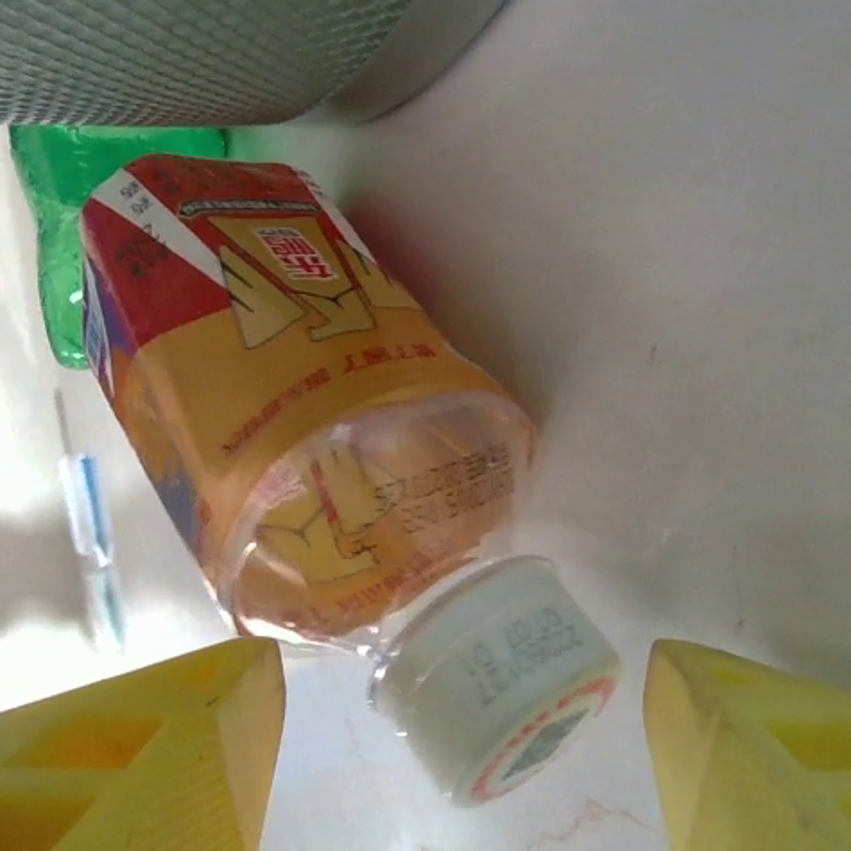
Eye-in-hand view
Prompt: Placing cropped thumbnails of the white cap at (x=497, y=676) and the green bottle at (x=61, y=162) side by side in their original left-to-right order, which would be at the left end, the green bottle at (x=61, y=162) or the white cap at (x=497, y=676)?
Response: the green bottle

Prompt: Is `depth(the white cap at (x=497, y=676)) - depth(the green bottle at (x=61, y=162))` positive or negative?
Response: negative

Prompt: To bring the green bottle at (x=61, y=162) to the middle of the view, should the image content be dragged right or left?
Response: right

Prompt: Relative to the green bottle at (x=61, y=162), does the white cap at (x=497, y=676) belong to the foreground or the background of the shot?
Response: the foreground

